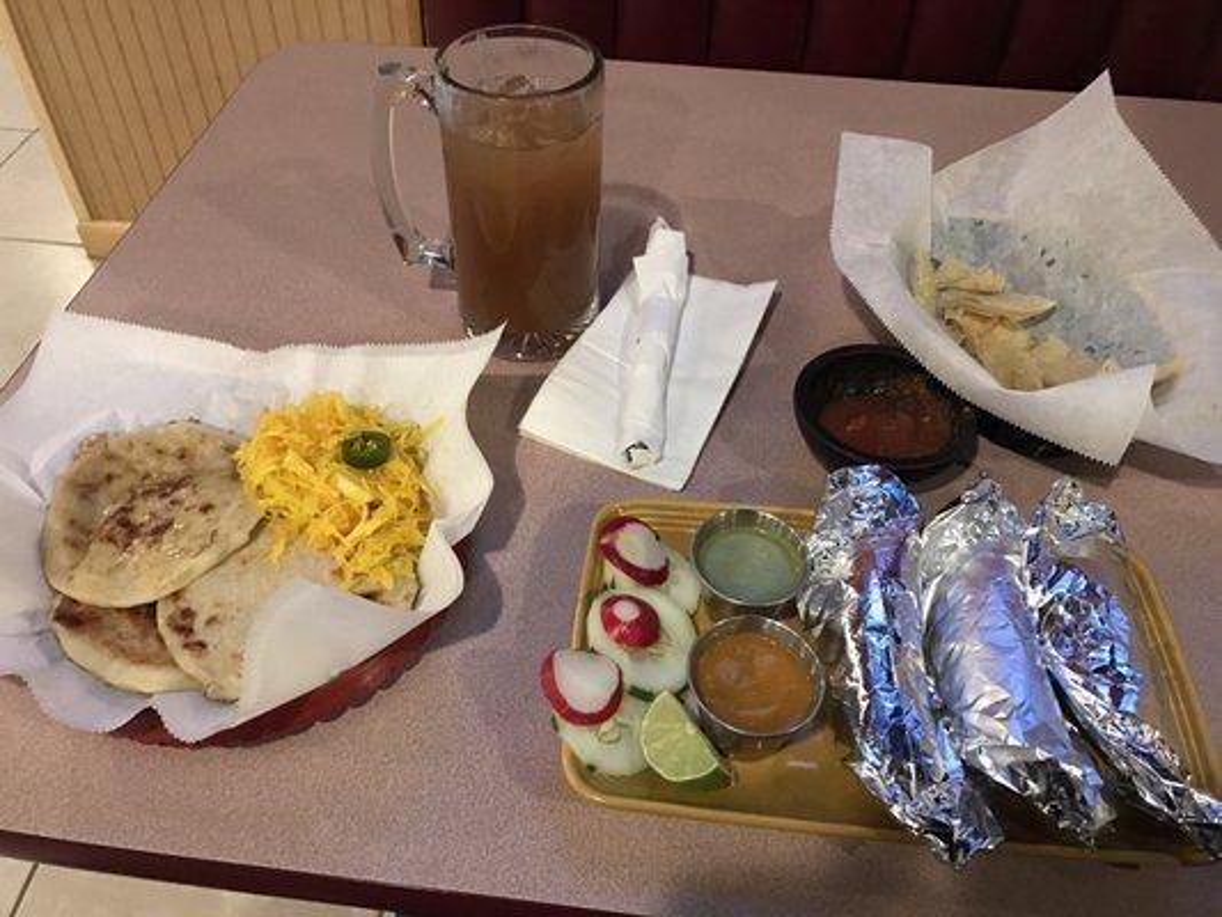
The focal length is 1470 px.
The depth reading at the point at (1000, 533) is 58.3 cm.
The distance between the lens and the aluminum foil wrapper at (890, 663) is 54.9 cm.
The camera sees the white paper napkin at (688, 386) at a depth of 70.3 cm.
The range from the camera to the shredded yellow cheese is 59.1 cm.
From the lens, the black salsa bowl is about 68.1 cm away.
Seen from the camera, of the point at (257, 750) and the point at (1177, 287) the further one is the point at (1177, 287).
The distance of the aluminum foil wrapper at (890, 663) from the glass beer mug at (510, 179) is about 27.2 cm.
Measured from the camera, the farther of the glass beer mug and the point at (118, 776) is the glass beer mug.
